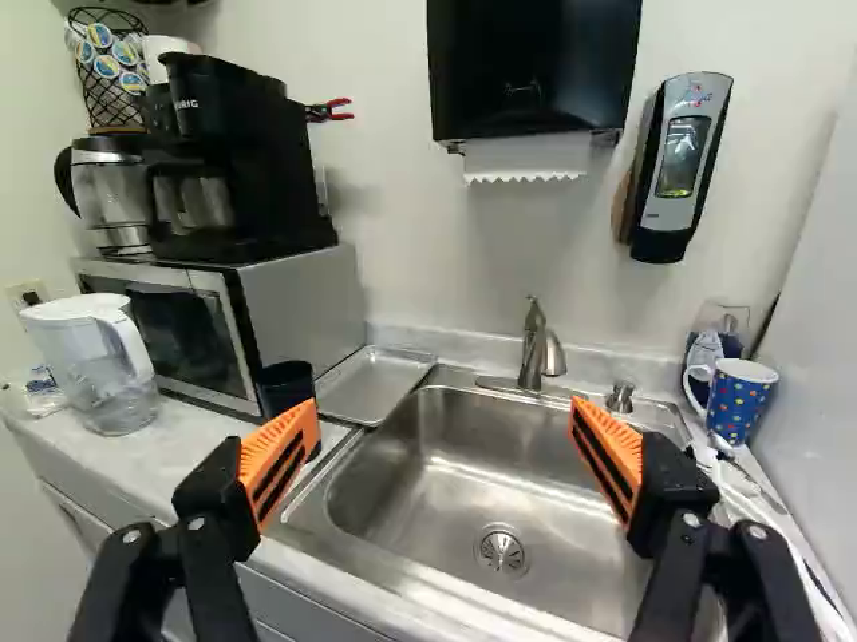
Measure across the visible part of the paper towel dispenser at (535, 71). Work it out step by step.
Real span ~ 29.2 cm
Edge pixels: (430, 71), (632, 71)
Span in the image = 632 - 430 = 202 px
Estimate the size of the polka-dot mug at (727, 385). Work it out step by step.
Real span ~ 13.6 cm
Edge pixels: (707, 426), (740, 360)
Span in the image = sqrt((740 - 707)**2 + (426 - 360)**2) = 74 px
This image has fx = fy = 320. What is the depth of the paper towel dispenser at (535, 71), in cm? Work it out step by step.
Depth = focal length * real span / span in the image = 320 * 29.2 / 202 = 46.3 cm
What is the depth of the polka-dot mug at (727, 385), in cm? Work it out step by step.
Depth = focal length * real span / span in the image = 320 * 13.6 / 74 = 58.8 cm
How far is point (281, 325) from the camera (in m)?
0.655
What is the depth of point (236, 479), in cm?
11.5
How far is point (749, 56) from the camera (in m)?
0.502
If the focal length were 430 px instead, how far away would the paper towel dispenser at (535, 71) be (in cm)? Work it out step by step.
Depth = focal length * real span / span in the image = 430 * 29.2 / 202 = 62.2 cm
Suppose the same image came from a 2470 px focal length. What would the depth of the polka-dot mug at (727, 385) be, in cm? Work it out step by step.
Depth = focal length * real span / span in the image = 2470 * 13.6 / 74 = 453.9 cm
